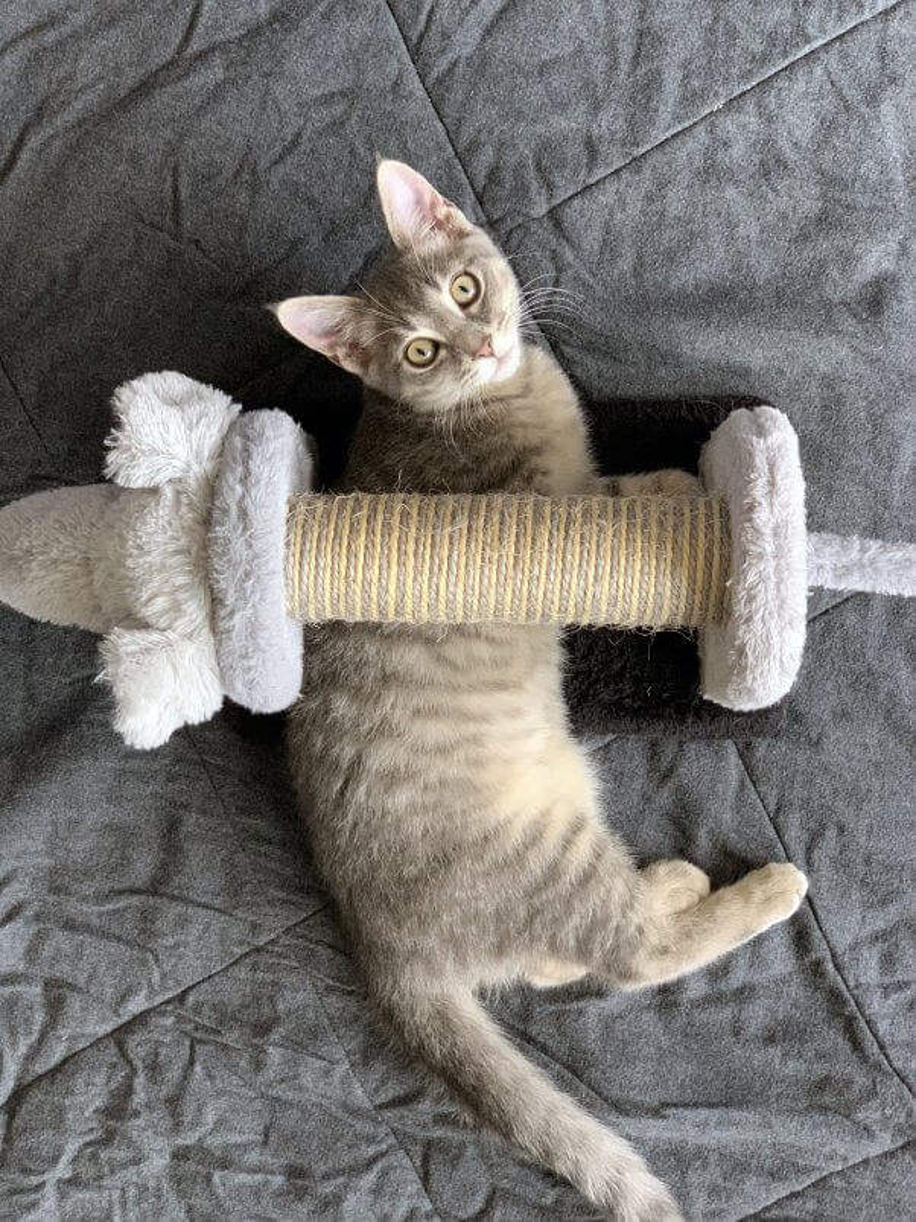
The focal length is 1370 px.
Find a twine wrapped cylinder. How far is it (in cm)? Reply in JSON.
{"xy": [508, 560], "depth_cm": 54.0}
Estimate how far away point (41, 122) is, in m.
0.662
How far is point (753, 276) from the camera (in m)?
0.657
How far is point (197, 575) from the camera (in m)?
0.541
